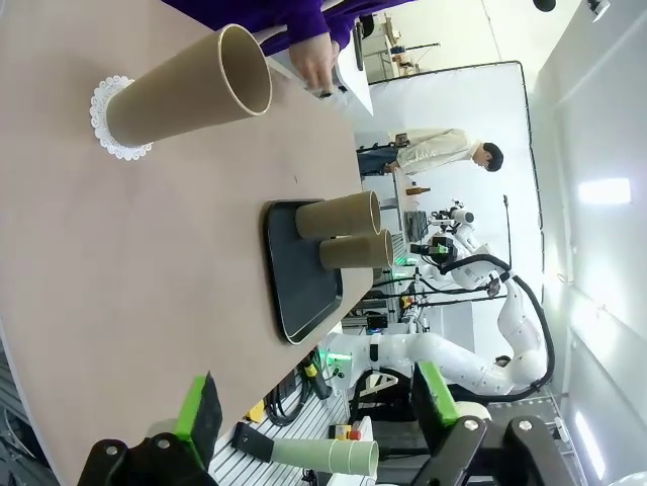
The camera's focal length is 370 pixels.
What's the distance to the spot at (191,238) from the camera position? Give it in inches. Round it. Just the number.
17
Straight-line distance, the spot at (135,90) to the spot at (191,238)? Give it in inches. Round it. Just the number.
8
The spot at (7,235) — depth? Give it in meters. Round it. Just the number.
0.21
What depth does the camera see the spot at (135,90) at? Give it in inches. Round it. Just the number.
11
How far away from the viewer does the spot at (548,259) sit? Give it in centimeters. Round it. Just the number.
366
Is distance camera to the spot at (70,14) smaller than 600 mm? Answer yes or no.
yes
